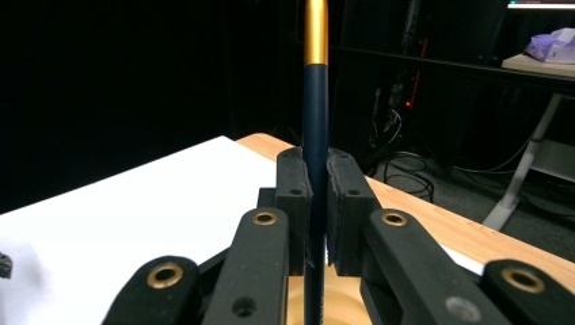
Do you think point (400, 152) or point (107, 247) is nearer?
point (107, 247)

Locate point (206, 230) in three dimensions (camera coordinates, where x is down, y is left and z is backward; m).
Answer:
(0.086, 0.100, -0.369)

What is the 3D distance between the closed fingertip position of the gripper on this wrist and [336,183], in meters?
0.03

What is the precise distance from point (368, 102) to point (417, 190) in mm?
554

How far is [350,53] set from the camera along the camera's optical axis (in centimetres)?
116.9

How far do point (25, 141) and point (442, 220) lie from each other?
3.372 feet

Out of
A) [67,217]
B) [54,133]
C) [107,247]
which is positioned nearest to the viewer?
[107,247]

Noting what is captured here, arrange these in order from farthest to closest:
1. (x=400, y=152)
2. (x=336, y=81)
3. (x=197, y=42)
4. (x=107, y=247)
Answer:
1. (x=400, y=152)
2. (x=336, y=81)
3. (x=197, y=42)
4. (x=107, y=247)

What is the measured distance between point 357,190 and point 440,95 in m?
1.74

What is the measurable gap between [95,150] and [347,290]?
1.01m

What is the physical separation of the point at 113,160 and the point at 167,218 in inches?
30.06

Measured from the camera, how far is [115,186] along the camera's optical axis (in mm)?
455

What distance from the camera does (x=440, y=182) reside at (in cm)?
164.7

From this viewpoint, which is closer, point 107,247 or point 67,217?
point 107,247

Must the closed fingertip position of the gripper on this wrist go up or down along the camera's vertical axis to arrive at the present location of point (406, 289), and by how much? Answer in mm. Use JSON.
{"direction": "down", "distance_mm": 16}

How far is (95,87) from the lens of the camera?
2.949 ft

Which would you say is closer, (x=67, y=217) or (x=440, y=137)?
(x=67, y=217)

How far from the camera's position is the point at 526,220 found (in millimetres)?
1398

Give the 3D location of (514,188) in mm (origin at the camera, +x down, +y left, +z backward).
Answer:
(123, -1048, -1346)

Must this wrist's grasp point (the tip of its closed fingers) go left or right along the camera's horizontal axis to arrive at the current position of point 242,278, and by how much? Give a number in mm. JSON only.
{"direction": "left", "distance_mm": 17}

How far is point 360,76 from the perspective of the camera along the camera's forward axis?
142.7 cm

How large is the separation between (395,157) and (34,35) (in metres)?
1.78

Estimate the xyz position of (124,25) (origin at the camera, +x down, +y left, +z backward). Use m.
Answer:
(-0.425, 0.504, -0.905)

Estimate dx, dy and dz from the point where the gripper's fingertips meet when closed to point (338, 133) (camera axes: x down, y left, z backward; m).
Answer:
(-0.158, -0.261, -1.439)

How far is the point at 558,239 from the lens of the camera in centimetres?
129.2

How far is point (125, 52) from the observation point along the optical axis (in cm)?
93.5

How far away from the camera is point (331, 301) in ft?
0.70
